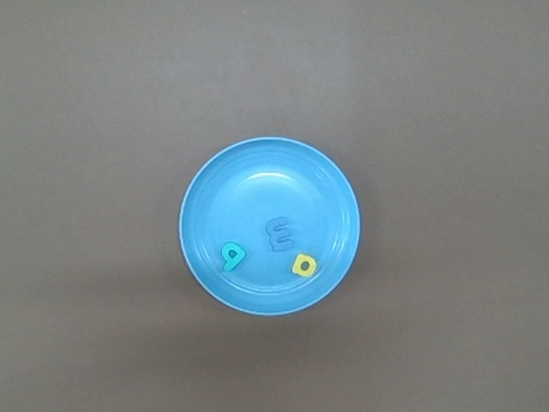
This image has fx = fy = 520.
### Quick one: depth of pixel (116, 286) in cm?
around 58.0 centimeters

### Pixel (59, 60) is how far from the camera in cm?
around 55.4 centimeters

### How far back from the lens is the round blue plate seen at (258, 181) in cm?
around 57.6 centimeters

### Depth reading at pixel (543, 89) in cm?
around 59.3 centimeters

### How far back from the lens is pixel (509, 398) in cm?
around 62.4 centimeters

### Quick one: depth of pixel (303, 229) in cm?
around 58.4 centimeters

### What's the camera's distance to pixel (77, 395) in cm?
around 58.8 centimeters

